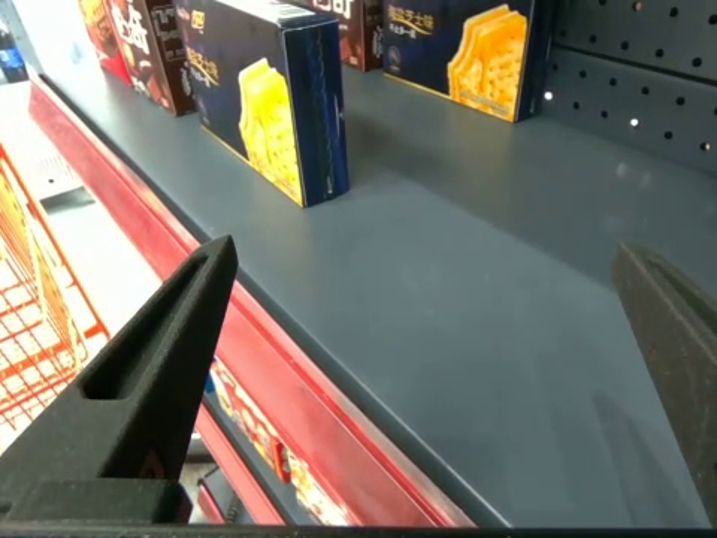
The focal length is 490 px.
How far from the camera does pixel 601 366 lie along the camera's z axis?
237mm

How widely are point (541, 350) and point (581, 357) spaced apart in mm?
20

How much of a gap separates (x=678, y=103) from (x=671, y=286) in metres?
0.345

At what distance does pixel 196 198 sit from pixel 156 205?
0.027 meters

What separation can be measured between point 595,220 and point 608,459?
17.5 centimetres

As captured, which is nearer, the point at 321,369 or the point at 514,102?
the point at 321,369

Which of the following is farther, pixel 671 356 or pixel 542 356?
pixel 542 356

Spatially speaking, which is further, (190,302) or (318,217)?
(318,217)

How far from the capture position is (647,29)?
1.174 feet

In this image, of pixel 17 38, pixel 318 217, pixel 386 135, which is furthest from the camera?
pixel 17 38

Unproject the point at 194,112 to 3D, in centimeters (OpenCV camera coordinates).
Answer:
(-15.2, -14.7, 46.9)

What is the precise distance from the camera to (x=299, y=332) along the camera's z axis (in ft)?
0.869

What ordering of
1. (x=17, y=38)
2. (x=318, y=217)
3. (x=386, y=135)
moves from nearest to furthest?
1. (x=318, y=217)
2. (x=386, y=135)
3. (x=17, y=38)

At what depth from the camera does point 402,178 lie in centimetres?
36.9

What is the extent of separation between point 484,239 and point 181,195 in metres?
0.220

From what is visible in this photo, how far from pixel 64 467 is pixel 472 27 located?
0.451 meters

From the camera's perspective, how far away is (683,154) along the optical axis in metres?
0.369

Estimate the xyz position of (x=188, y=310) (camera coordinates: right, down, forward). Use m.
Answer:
(-0.032, 0.008, 0.097)

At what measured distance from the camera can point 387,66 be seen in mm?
520

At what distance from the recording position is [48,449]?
0.070 meters

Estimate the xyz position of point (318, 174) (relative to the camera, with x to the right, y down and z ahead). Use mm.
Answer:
(-26, -64, 334)

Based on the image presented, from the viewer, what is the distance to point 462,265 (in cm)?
29.5

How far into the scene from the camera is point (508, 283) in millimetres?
282
